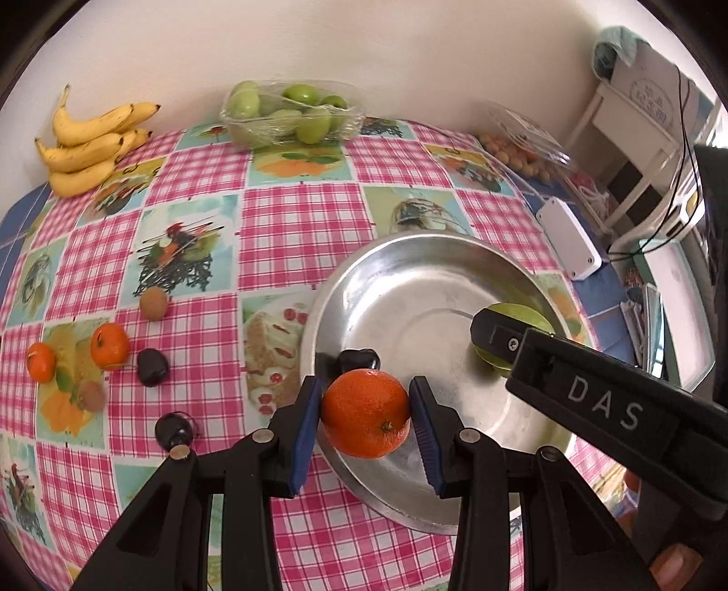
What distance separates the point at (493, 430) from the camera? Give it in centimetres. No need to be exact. 19
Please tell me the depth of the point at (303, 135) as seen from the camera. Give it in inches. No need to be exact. 12
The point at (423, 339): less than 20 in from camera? yes
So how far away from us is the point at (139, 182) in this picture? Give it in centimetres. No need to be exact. 24
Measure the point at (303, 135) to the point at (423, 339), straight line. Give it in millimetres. 283
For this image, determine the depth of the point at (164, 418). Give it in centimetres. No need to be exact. 14
